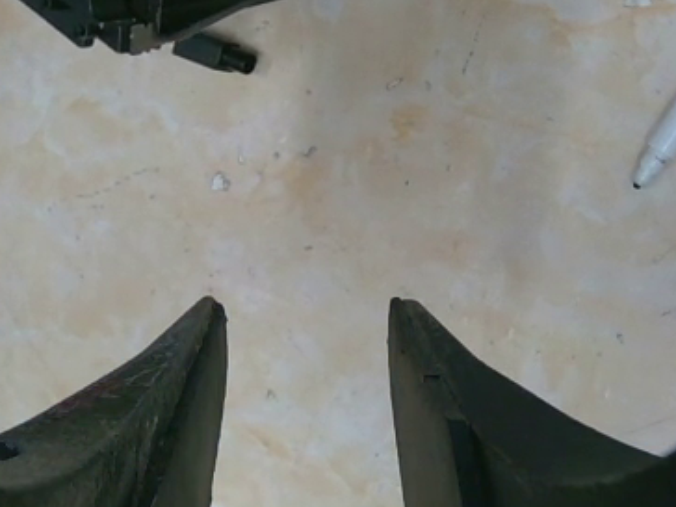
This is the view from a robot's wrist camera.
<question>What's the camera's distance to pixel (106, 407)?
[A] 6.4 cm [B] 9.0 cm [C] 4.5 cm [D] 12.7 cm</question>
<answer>B</answer>
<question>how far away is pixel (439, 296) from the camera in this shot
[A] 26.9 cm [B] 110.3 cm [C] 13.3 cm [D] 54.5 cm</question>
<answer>A</answer>
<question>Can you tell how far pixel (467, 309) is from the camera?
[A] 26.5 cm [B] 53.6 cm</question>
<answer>A</answer>
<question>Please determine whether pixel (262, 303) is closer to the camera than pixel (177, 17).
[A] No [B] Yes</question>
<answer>A</answer>
